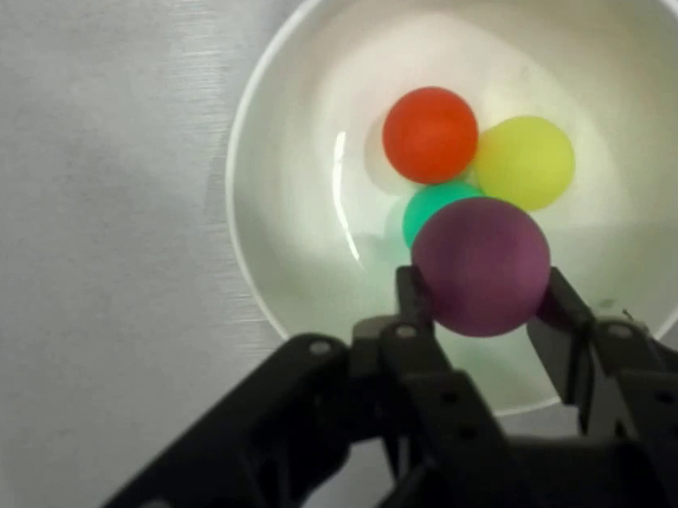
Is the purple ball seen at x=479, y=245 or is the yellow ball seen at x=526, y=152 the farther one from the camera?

the yellow ball

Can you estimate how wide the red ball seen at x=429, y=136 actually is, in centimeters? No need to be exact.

4 cm

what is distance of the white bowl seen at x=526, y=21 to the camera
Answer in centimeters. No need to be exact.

23 cm

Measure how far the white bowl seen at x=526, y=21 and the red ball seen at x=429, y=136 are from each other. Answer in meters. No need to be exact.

0.06 m

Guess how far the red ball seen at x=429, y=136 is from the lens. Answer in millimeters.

226 mm

